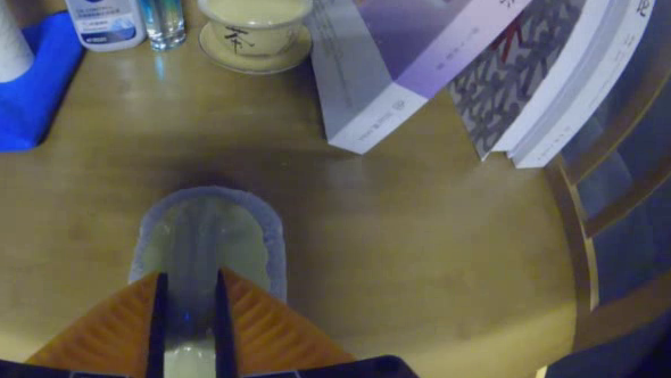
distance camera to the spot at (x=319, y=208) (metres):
0.208
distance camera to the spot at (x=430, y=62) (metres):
0.172
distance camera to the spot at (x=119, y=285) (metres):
0.160
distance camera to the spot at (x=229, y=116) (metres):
0.229
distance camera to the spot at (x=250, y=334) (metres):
0.101
